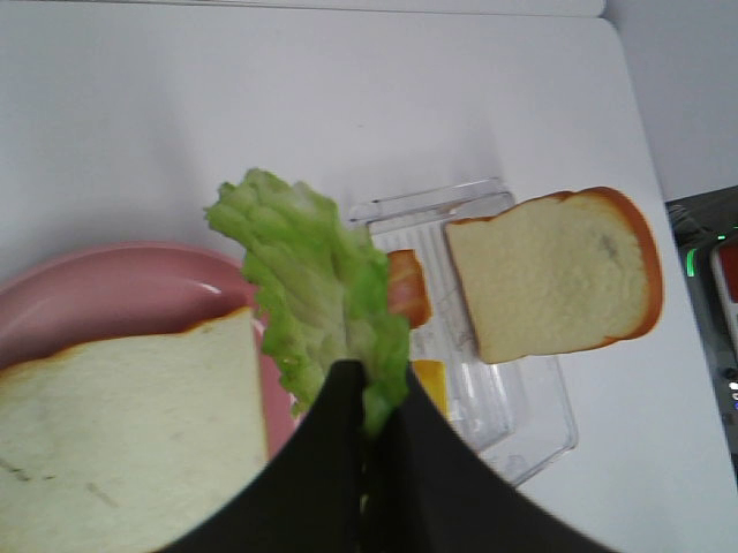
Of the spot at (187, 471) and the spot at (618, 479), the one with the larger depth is the spot at (618, 479).
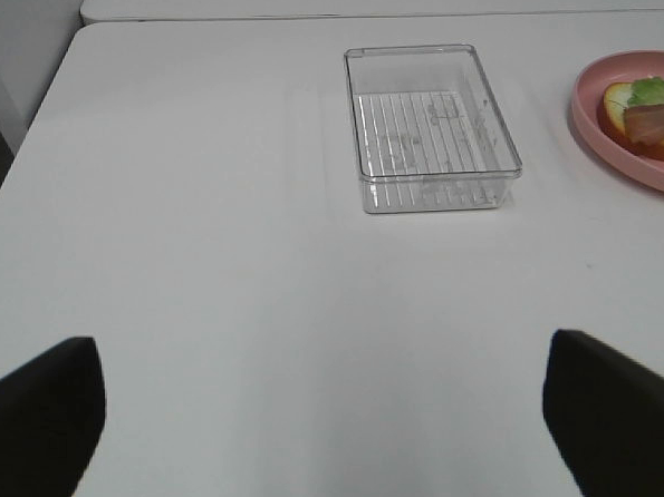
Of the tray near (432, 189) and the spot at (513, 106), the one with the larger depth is the spot at (513, 106).
